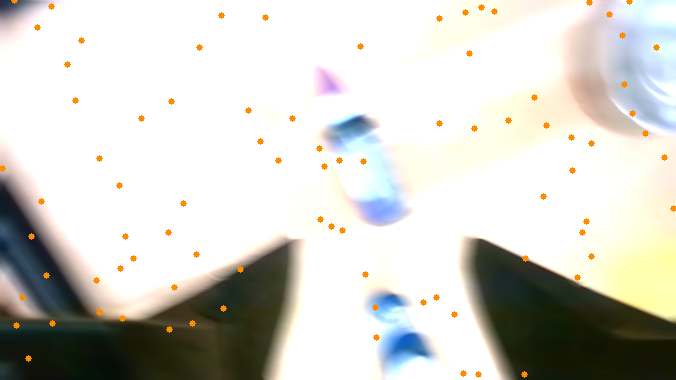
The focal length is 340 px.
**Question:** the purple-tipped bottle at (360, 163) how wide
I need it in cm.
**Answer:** 3.4

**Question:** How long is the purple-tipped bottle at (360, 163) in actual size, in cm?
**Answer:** 12.9

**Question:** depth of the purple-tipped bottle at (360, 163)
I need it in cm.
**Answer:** 25.3

